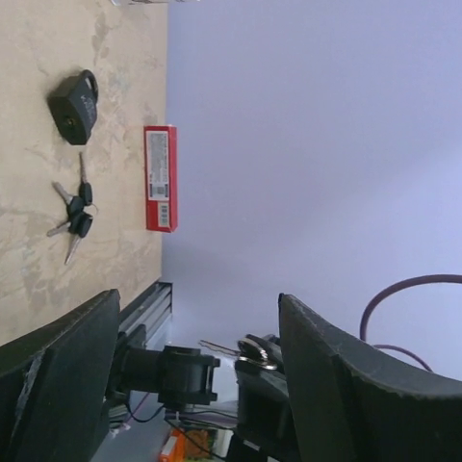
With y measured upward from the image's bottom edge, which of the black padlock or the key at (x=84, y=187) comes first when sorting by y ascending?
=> the key
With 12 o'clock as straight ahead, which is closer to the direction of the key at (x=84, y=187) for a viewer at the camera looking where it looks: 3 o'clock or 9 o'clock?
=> 9 o'clock
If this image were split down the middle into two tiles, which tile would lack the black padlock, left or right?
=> right
